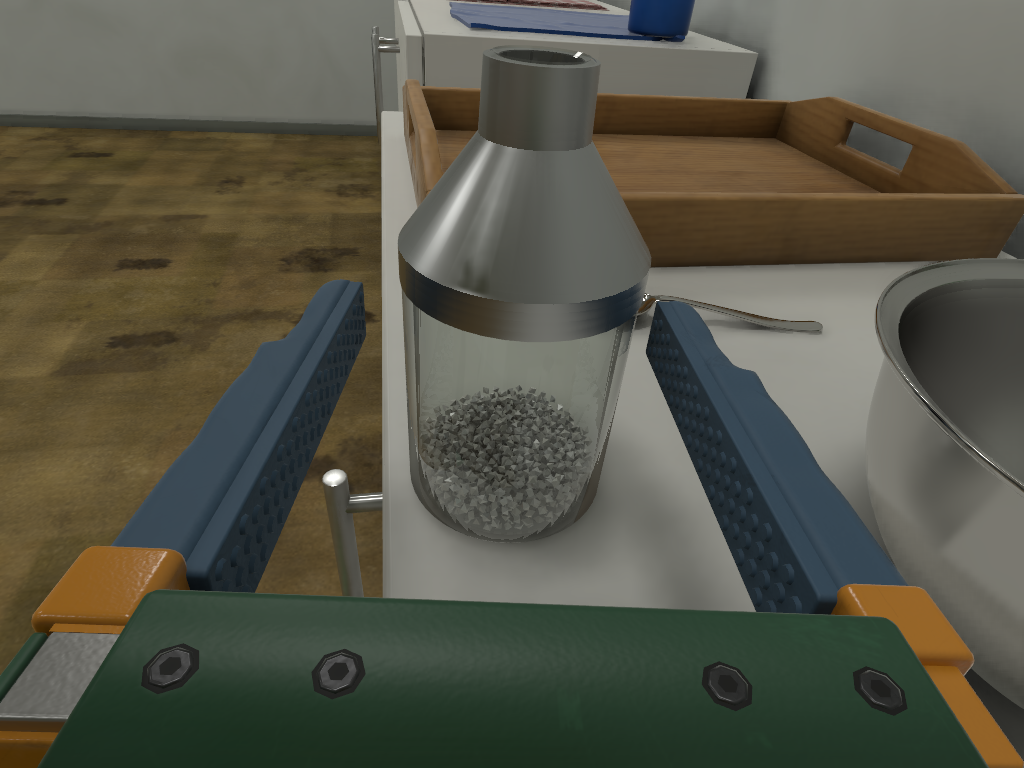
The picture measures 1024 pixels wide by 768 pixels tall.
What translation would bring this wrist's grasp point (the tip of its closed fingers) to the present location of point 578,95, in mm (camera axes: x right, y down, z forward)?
(15, -45, -38)

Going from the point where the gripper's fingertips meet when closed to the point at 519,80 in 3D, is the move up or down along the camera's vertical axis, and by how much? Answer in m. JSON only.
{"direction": "up", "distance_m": 0.046}

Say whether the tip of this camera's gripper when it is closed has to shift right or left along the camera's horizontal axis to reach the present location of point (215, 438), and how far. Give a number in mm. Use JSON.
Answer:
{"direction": "left", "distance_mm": 49}

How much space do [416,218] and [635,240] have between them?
57 mm

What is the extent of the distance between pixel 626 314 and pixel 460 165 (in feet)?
0.181

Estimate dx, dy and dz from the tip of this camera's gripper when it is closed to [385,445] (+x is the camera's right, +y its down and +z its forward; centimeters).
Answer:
(-4.7, 4.2, 5.7)

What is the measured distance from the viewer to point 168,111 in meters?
2.931

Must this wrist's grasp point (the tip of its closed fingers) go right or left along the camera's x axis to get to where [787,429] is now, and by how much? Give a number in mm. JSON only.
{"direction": "right", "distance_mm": 54}

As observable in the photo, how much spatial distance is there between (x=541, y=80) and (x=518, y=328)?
5.3cm

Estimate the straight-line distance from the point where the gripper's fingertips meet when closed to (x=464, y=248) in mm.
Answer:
35

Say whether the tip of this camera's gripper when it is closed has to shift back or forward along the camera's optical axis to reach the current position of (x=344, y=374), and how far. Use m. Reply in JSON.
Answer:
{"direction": "back", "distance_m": 0.025}

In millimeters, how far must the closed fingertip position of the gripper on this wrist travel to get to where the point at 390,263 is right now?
199

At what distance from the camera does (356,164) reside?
9.057 feet

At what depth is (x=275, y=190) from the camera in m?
2.420

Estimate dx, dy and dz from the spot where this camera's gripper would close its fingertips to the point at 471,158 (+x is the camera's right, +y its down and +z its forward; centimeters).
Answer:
(-0.9, -3.5, -2.7)

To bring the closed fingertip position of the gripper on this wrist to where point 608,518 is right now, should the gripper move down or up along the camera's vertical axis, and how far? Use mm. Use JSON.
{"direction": "down", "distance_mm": 65}

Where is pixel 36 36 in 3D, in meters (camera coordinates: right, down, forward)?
(-2.157, -1.576, 2.664)

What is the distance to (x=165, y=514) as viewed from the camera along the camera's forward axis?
0.271 feet

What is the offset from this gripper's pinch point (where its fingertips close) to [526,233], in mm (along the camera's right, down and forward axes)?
(4, -16, -33)

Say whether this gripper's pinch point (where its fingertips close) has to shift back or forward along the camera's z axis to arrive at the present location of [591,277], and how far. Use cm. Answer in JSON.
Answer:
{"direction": "back", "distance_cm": 3.0}
